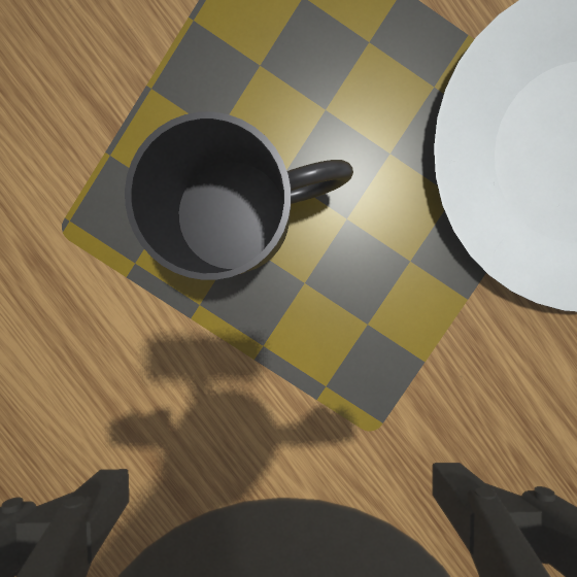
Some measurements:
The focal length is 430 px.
As far as I can tell, the spot at pixel x=336, y=415 is 29.5 cm from the camera.
Looking through the camera, the spot at pixel x=273, y=358 is about 29.2 cm away.
From the lens, the mug at x=217, y=195 is about 28.0 cm away.
The vector from the spot at pixel x=242, y=346 to the spot at pixel x=336, y=415 has a length of 8.1 cm.
For the spot at pixel x=218, y=143 versus the spot at pixel x=242, y=346, closer to the camera is the spot at pixel x=218, y=143.
